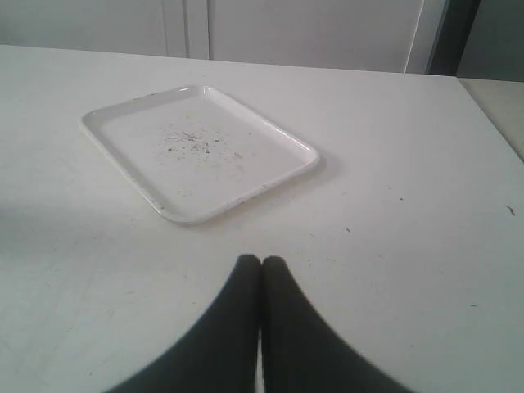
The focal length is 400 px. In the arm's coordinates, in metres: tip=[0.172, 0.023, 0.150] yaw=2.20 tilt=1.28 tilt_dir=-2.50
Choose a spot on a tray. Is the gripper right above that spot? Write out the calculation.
Tray: pixel (195, 151)
Going straight down, the gripper lands: below the picture
Error right in the picture: about -0.076 m
Error up in the picture: about 0.312 m
Picture right, in the arm's axes = (cos(yaw), sin(yaw)) = (cos(2.20), sin(2.20)) = (-0.589, 0.808)
Picture up, in the arm's axes = (-sin(yaw), cos(yaw)) = (-0.808, -0.589)
Move = error right * picture right + error up * picture up = -0.076 * (-0.589, 0.808) + 0.312 * (-0.808, -0.589) = (-0.207, -0.245) m
Target = tip + move = (0.172, 0.023) + (-0.207, -0.245) = (-0.035, -0.222) m
Length of the move = sqrt((-0.207)^2 + (-0.245)^2) = 0.321 m
Lined up (within 0.02 m)? 0.321 >= 0.02, so no
